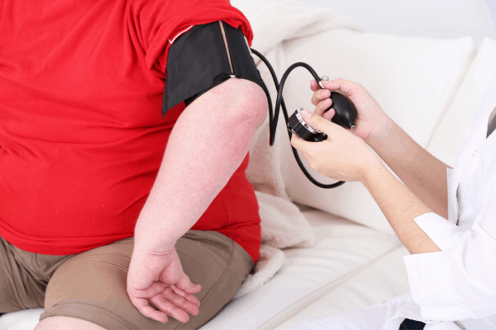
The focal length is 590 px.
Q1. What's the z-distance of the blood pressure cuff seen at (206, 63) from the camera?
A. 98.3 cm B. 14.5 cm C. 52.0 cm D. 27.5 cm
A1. A.

